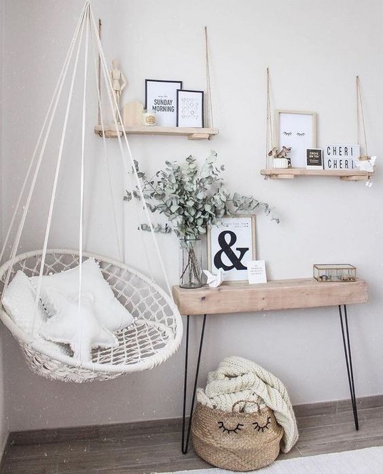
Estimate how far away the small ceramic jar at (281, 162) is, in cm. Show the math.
Endpoints: (272, 163), (289, 163)
Actual span: about 8.7 cm
Apparent span = 289 - 272 = 17 px
Focal length: about 470 px
Distance = focal length * actual span / apparent span = 470 * 8.7 / 17 = 240.5 cm
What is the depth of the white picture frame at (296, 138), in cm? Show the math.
Endpoints: (295, 111), (295, 167)
Actual span: about 31.2 cm
Apparent span = 167 - 111 = 56 px
Distance = focal length * actual span / apparent span = 470 * 31.2 / 56 = 261.9 cm
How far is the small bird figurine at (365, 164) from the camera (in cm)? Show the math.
Endpoints: (355, 164), (375, 164)
Actual span: about 11.0 cm
Apparent span = 375 - 355 = 20 px
Distance = focal length * actual span / apparent span = 470 * 11.0 / 20 = 258.5 cm
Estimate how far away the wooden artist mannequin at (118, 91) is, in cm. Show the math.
Endpoints: (112, 61), (119, 121)
Actual span: about 29.4 cm
Apparent span = sqrt((119 - 112)^2 + (121 - 61)^2) = 60 px
Distance = focal length * actual span / apparent span = 470 * 29.4 / 60 = 230.3 cm
